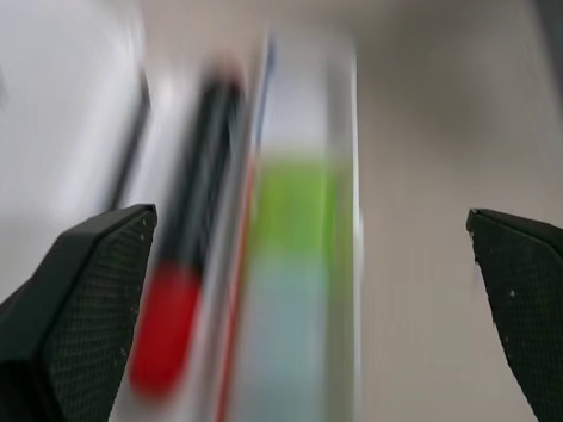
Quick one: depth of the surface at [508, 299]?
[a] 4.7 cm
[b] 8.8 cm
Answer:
b
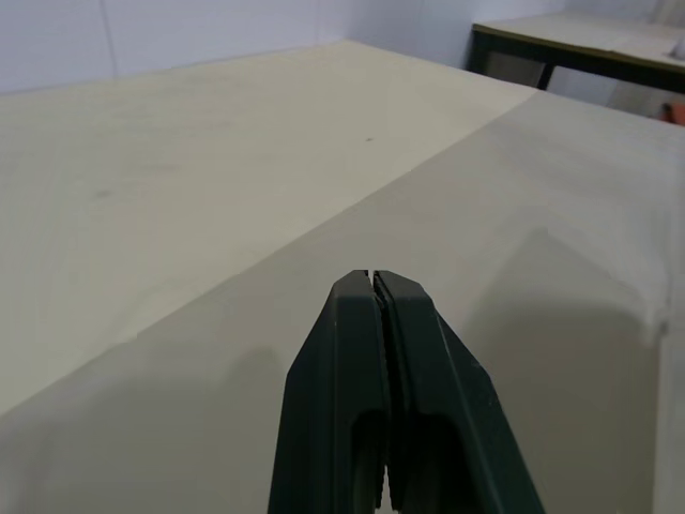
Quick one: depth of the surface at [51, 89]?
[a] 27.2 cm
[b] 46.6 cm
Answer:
b
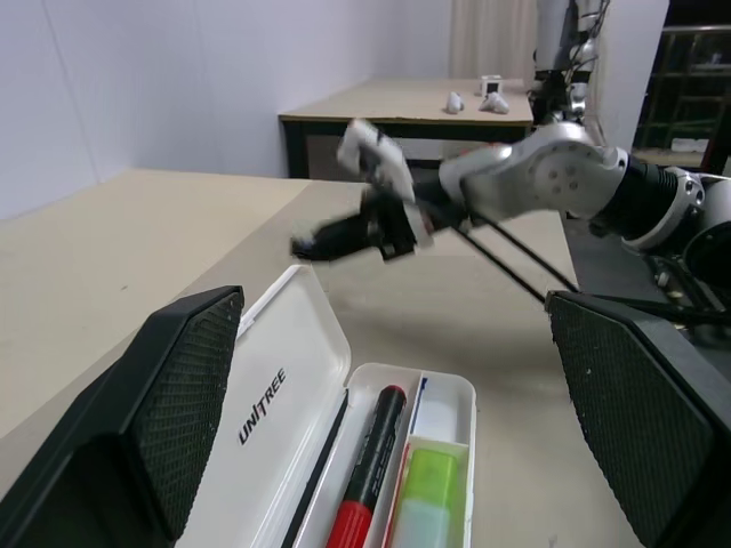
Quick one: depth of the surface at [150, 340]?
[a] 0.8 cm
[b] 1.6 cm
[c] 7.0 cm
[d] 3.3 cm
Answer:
c
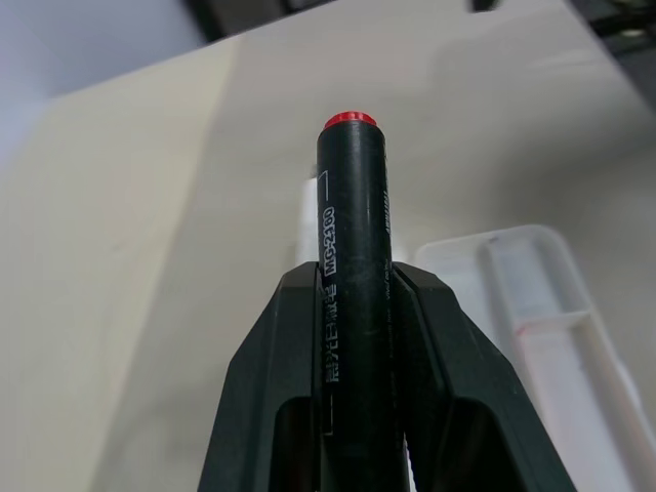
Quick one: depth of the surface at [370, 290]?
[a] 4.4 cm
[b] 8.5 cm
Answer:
b
